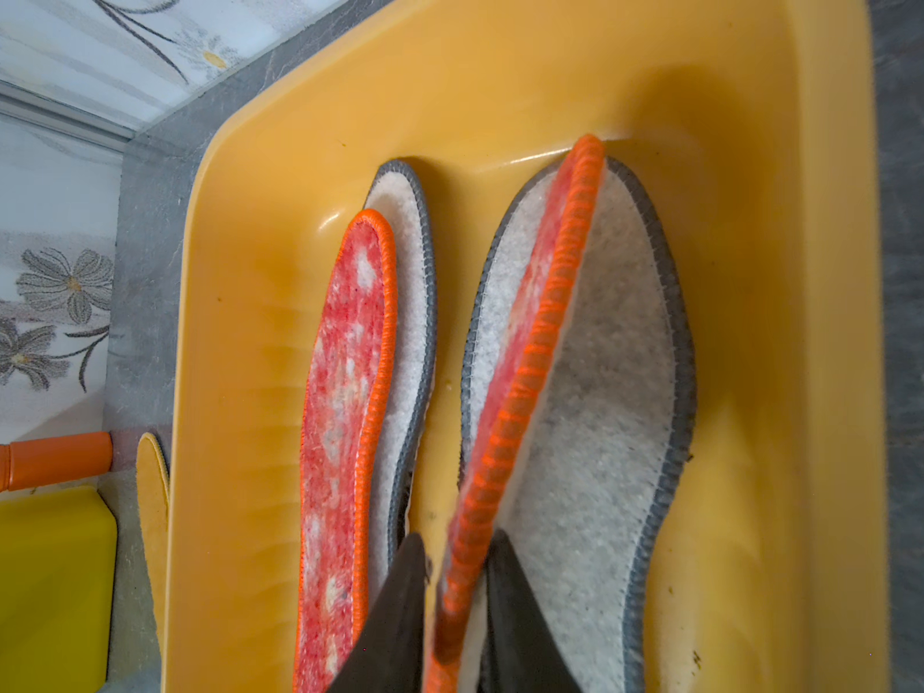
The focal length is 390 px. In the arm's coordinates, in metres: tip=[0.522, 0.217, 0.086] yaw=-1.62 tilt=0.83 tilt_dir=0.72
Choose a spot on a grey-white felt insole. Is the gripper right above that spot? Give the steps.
Grey-white felt insole: pixel (606, 390)
Spot straight below the gripper: (537, 508)
Error right in the picture ~ 0.023 m
Error up in the picture ~ 0.037 m
Picture right, in the arm's axes = (cos(yaw), sin(yaw)) = (cos(-1.62), sin(-1.62)) = (-0.049, -0.999)
Picture up, in the arm's axes = (-sin(yaw), cos(yaw)) = (0.999, -0.049)
Move = error right * picture right + error up * picture up = 0.023 * (-0.049, -0.999) + 0.037 * (0.999, -0.049) = (0.036, -0.025) m
New position = tip + move = (0.522, 0.217) + (0.036, -0.025) = (0.558, 0.192) m
Distance to move = sqrt(0.036**2 + (-0.025)**2) = 0.044 m
Lined up (within 0.02 m)? 0.044 >= 0.02, so no
